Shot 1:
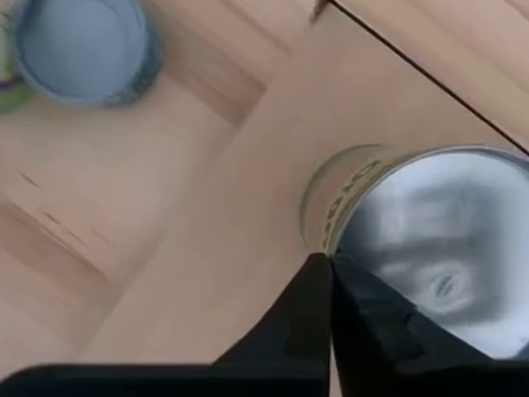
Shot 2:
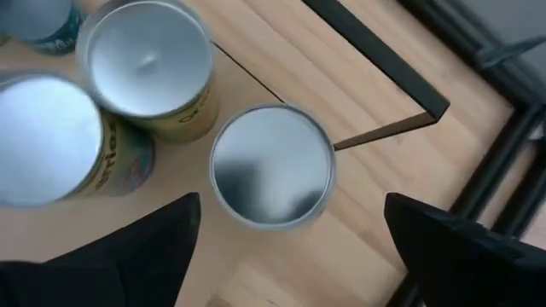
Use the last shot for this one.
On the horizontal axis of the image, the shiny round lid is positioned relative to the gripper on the left.
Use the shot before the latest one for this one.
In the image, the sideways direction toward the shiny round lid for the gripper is right.
